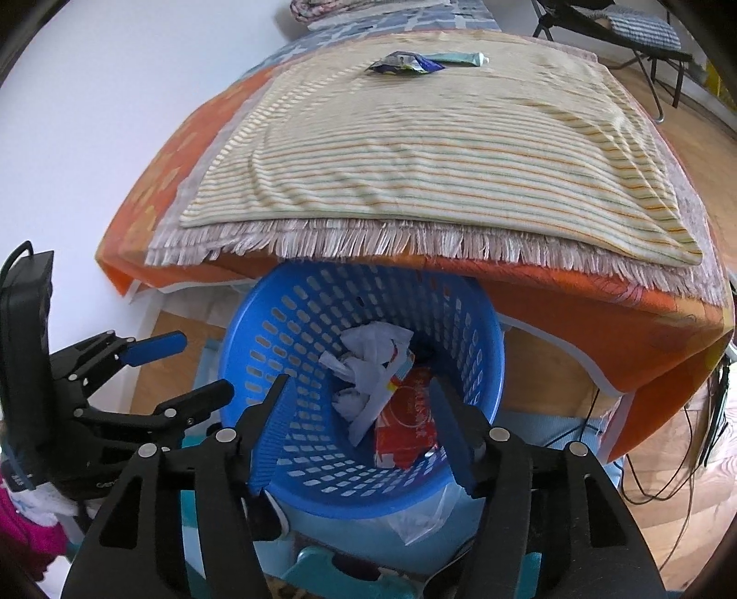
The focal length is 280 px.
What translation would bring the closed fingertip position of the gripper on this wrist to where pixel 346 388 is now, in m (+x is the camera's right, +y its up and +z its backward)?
(-0.027, -0.091, -0.297)

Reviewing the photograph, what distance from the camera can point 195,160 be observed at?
380 millimetres

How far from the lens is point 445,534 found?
292 millimetres

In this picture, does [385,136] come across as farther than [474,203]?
Yes

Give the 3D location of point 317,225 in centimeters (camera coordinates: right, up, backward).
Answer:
(-3.3, 5.9, -20.0)

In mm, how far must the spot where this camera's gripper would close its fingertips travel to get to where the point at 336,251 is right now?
97

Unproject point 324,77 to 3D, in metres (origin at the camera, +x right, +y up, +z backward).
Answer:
(-0.057, 0.344, -0.322)

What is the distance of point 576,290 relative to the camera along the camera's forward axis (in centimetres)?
13.4

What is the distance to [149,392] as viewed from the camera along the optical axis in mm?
634

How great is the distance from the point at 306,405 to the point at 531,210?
33.8cm

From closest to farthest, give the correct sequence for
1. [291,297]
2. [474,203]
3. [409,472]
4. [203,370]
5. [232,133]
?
1. [474,203]
2. [409,472]
3. [291,297]
4. [232,133]
5. [203,370]

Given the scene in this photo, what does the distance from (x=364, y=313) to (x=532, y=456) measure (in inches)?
12.51

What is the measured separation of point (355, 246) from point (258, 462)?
0.481 ft

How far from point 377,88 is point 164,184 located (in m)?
0.428

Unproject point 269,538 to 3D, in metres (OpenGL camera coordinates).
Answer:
(-0.160, -0.397, -0.343)

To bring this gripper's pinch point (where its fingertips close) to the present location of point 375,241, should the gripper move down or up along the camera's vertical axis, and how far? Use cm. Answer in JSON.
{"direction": "up", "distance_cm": 7.9}

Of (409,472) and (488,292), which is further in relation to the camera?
(409,472)

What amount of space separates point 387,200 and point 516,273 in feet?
0.316

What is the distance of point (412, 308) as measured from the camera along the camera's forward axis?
0.347 meters

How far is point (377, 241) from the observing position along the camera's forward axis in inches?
7.13

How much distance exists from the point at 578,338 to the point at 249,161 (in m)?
0.405

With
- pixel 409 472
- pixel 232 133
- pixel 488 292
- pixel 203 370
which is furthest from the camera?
pixel 203 370

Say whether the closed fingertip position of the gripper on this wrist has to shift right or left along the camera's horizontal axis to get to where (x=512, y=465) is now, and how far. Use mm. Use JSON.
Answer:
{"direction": "right", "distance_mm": 39}

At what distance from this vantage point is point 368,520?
1.126 feet

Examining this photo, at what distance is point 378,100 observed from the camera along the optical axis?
246 millimetres

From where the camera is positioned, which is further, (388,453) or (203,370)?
(203,370)

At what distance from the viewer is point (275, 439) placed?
89mm
